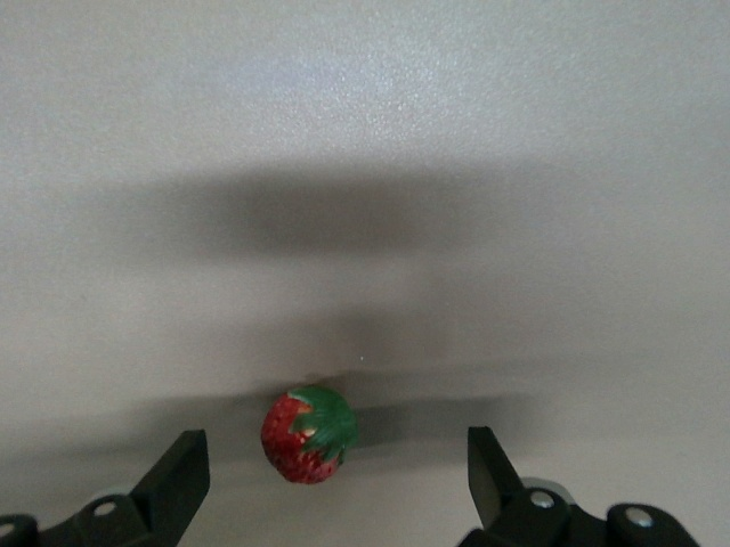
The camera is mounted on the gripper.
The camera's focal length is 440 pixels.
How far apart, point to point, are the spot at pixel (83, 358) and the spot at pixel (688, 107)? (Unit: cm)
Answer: 21.6
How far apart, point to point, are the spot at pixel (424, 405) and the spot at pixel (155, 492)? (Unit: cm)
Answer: 9.0
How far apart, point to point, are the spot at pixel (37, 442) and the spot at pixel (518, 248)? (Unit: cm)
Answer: 19.2
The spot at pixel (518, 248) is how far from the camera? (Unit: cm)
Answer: 14.5
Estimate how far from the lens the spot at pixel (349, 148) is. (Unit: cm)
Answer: 13.6
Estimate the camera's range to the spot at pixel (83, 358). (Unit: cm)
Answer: 15.7
